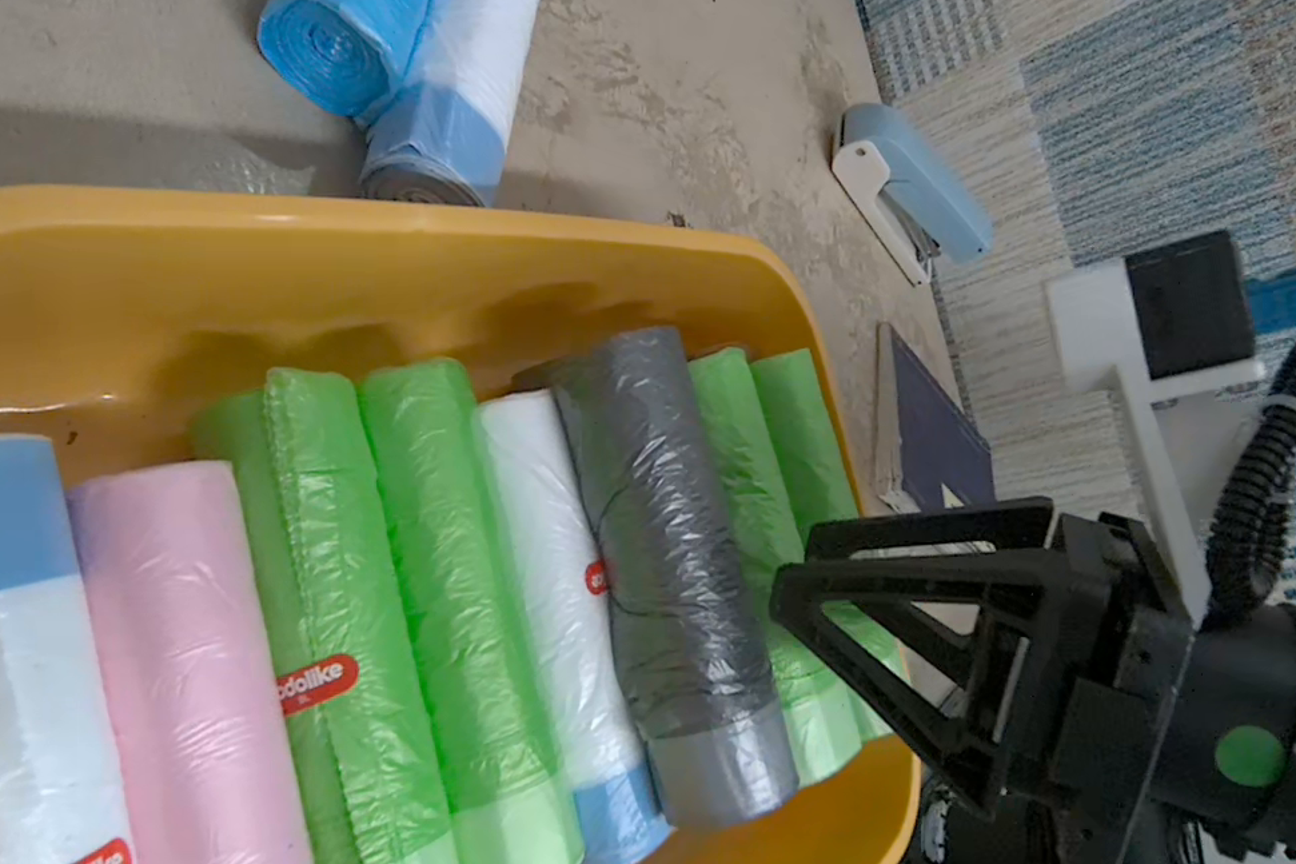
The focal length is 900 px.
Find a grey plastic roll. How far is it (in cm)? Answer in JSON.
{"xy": [686, 634], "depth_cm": 28.2}
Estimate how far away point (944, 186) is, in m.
0.635
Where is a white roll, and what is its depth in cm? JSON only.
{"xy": [535, 468], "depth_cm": 28.9}
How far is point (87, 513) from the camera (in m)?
0.196
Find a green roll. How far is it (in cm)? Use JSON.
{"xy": [295, 446], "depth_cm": 22.6}
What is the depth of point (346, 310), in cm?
26.5
